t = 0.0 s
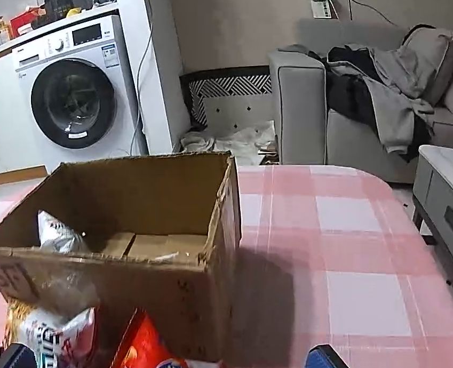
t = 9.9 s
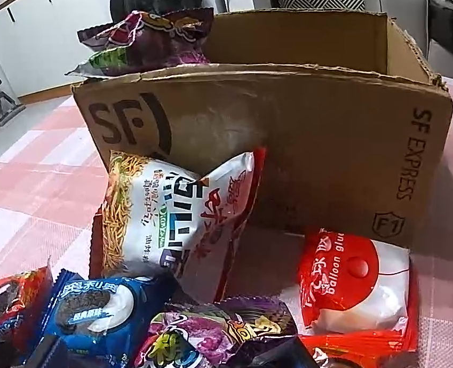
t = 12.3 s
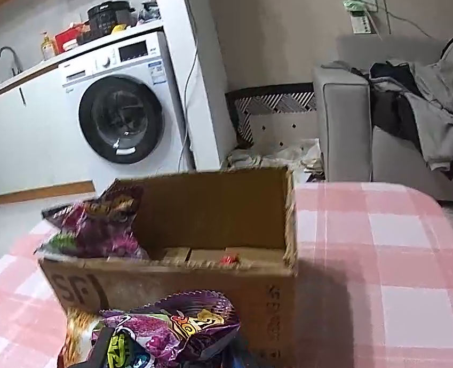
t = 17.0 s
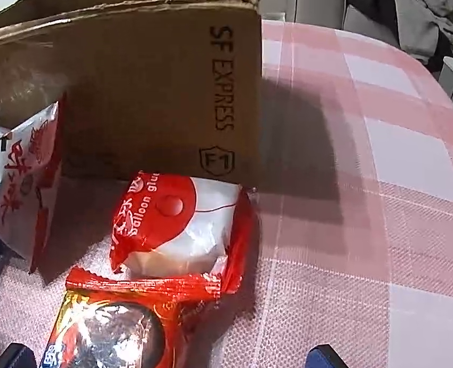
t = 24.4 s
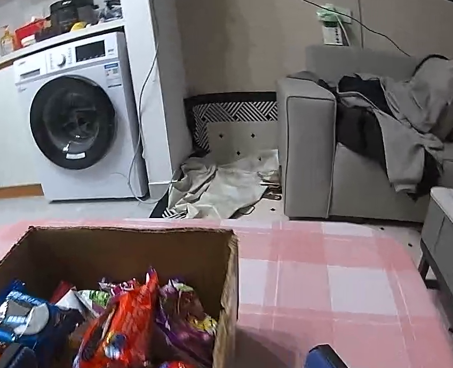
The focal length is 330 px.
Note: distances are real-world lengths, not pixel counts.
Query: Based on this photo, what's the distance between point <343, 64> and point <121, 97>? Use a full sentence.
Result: Measured point to point, point <343, 64> and point <121, 97> are 1.6 meters apart.
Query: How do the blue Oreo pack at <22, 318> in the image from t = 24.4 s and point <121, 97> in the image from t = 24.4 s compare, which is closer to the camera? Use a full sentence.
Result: Looking at the blue Oreo pack at <22, 318> in the image from t = 24.4 s and point <121, 97> in the image from t = 24.4 s, what sits nearer the lens is the blue Oreo pack at <22, 318> in the image from t = 24.4 s.
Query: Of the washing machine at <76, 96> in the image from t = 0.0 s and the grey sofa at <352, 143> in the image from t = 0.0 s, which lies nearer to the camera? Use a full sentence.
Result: Weighing the washing machine at <76, 96> in the image from t = 0.0 s against the grey sofa at <352, 143> in the image from t = 0.0 s for camera distance, the nearer is the grey sofa.
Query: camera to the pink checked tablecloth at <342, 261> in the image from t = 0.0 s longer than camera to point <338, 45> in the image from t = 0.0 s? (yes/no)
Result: no
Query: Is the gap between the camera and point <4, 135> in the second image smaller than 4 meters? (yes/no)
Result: yes
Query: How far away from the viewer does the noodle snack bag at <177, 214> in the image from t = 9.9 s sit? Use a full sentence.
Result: The image puts the noodle snack bag at <177, 214> in the image from t = 9.9 s at a depth of 0.2 meters.
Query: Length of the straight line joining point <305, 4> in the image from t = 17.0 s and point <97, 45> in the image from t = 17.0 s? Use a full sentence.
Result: Measured in 3D, the distance from point <305, 4> in the image from t = 17.0 s to point <97, 45> in the image from t = 17.0 s is 1.3 meters.
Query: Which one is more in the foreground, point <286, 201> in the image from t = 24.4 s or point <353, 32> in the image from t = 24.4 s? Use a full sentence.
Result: Between point <286, 201> in the image from t = 24.4 s and point <353, 32> in the image from t = 24.4 s, the lens is nearest to point <286, 201> in the image from t = 24.4 s.
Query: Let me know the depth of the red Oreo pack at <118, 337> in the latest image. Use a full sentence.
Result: The red Oreo pack at <118, 337> in the latest image is at a depth of 0.2 meters.
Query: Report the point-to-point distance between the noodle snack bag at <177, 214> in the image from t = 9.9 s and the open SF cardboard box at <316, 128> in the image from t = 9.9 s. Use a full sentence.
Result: A straight line from the noodle snack bag at <177, 214> in the image from t = 9.9 s to the open SF cardboard box at <316, 128> in the image from t = 9.9 s would be 0.1 meters long.
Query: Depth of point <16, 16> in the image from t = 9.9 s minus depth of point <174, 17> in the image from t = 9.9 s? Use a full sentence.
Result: How much farther point <16, 16> in the image from t = 9.9 s is than point <174, 17> in the image from t = 9.9 s from the camera: 1.9 meters.
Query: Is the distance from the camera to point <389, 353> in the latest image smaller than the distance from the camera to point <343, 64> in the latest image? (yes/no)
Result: yes
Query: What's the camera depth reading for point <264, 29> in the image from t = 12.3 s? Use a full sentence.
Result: Looking through the camera, point <264, 29> in the image from t = 12.3 s is about 2.4 meters away.
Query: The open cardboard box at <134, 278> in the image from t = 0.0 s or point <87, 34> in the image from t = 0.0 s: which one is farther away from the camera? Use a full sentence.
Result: Depth comparison of the open cardboard box at <134, 278> in the image from t = 0.0 s and point <87, 34> in the image from t = 0.0 s: the farther is point <87, 34> in the image from t = 0.0 s.
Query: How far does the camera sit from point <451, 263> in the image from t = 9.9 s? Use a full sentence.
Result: The camera is separated from point <451, 263> in the image from t = 9.9 s by 0.2 meters.
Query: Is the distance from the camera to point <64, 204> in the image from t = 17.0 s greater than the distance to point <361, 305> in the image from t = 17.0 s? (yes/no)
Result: yes
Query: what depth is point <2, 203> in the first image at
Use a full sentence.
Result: The z-distance from the camera to point <2, 203> in the first image is 0.6 meters.
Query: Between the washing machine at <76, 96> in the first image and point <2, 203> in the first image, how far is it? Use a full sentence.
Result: The distance of point <2, 203> in the first image from the washing machine at <76, 96> in the first image is about 1.5 meters.
